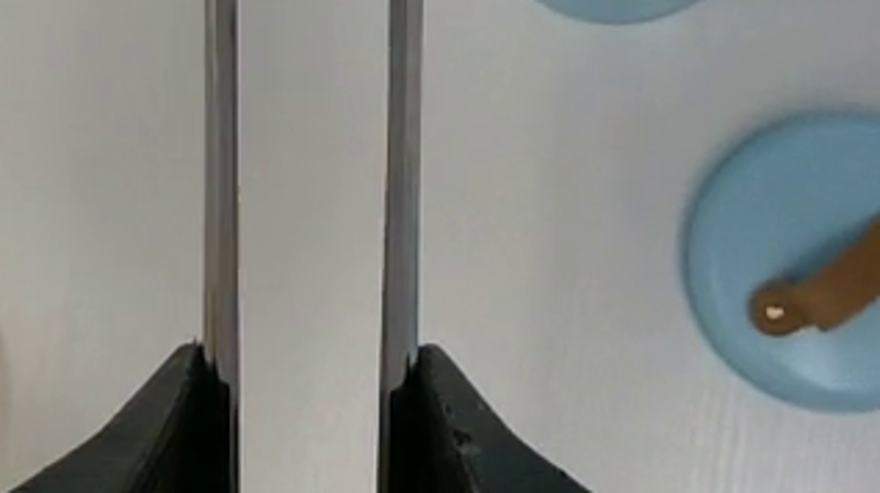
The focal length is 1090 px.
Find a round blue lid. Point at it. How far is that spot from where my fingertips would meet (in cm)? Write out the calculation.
Where the fingertips would meet: at (307, 359), depth ≈ 14.9 cm
Round blue lid: at (848, 264), depth ≈ 36.9 cm
Ahead = object depth - fingertip depth = 36.9 - 14.9 = 22.0 cm
Right of the fingertips ≈ 17.9 cm
Down from the fingertips ≈ -0.2 cm
Straight-line distance = √(ahead² + right² + down²) = √(22.0² + 17.9² + (-0.2)²) = 28.4 cm
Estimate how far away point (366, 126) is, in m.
0.434
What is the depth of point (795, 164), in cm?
38.7
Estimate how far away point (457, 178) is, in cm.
42.6
